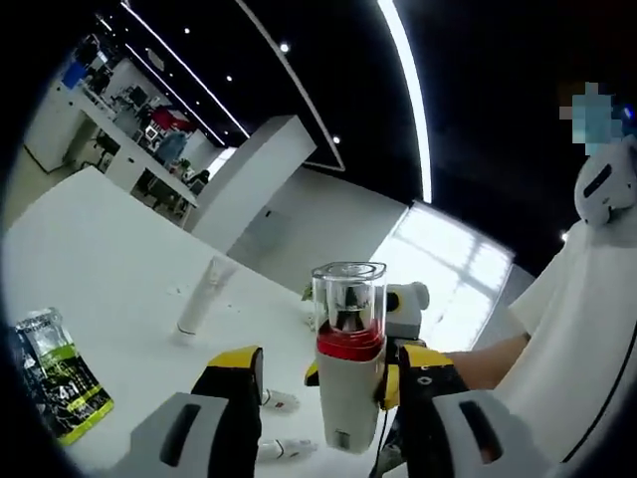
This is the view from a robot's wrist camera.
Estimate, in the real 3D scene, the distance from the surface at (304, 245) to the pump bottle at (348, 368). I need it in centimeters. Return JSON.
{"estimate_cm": 312.0}

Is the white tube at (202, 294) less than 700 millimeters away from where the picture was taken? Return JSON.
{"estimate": true}

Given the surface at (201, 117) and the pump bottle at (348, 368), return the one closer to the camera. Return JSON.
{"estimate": "pump bottle at (348, 368)"}

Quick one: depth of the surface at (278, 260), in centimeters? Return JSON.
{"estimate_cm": 326.3}

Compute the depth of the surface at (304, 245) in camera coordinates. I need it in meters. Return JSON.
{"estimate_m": 3.196}

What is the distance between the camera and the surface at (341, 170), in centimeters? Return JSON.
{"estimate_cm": 338.7}

